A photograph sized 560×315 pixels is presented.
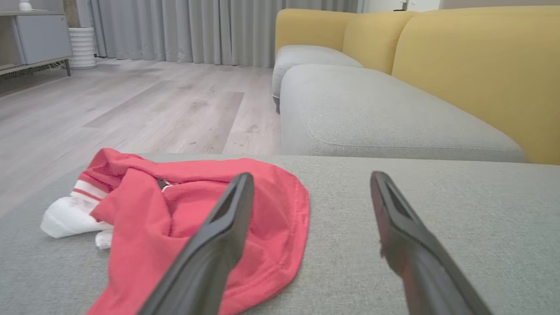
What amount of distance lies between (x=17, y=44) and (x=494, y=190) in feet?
8.923

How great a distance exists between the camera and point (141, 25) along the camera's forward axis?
133.66 inches

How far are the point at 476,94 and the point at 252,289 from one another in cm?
98.7

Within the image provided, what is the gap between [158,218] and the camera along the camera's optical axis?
23.0cm

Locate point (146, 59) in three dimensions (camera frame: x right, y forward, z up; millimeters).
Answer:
(-1527, 3541, 1134)

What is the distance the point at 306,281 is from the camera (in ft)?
0.735

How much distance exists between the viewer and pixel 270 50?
11.655ft

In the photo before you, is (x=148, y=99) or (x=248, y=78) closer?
(x=148, y=99)

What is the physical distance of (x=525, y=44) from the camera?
70.6 cm

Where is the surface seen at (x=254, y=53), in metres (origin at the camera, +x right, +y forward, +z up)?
(-0.297, 3.558, 1.237)

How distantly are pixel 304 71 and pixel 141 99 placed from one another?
125.9cm

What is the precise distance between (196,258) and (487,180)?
0.436 m

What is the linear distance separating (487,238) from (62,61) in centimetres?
332.7

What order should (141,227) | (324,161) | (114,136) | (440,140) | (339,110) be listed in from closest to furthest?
(141,227) → (324,161) → (440,140) → (339,110) → (114,136)

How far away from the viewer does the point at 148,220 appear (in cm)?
22.9

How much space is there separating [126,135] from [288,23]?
1959 millimetres

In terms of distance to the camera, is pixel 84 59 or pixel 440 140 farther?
pixel 84 59

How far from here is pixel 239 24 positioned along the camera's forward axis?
134.71 inches

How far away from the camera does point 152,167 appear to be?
294 millimetres

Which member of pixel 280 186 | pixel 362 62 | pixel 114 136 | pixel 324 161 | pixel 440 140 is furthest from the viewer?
pixel 362 62

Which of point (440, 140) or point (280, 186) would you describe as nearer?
point (280, 186)

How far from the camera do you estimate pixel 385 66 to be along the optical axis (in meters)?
1.637

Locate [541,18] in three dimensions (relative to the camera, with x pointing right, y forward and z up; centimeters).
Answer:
(69.0, 68.8, 36.9)
